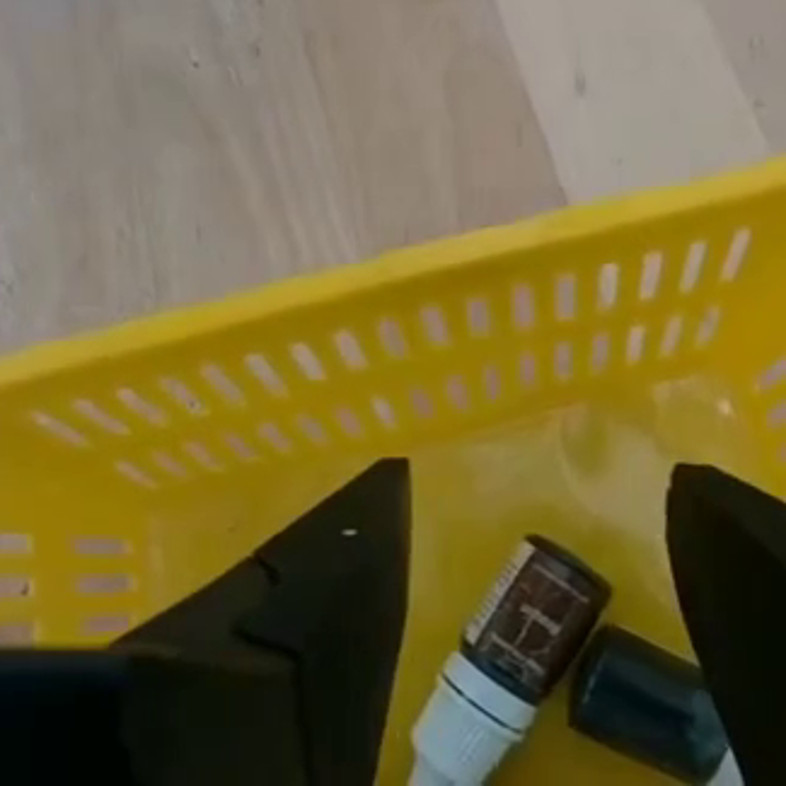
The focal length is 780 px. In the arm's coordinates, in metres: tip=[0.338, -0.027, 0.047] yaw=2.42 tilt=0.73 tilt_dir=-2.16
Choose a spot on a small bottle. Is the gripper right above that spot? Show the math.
Small bottle: at (506, 627)
Where the gripper would land: (542, 534)
Gap right in the image ~ -0.006 m
Gap up in the image ~ -0.017 m
Image right, in the arm's axes = (cos(yaw), sin(yaw)) = (cos(2.42), sin(2.42)) = (-0.751, 0.661)
Image up, in the arm's axes = (-sin(yaw), cos(yaw)) = (-0.661, -0.751)
Move = gap right * image right + gap up * image up = -0.006 * (-0.751, 0.661) + (-0.017) * (-0.661, -0.751) = (0.016, 0.009) m
Target = tip + move = (0.338, -0.027) + (0.016, 0.009) = (0.354, -0.018) m
Length of the move = sqrt(0.016**2 + 0.009**2) = 0.018 m
Lined up (within 0.02 m)? 0.018 < 0.02, so yes
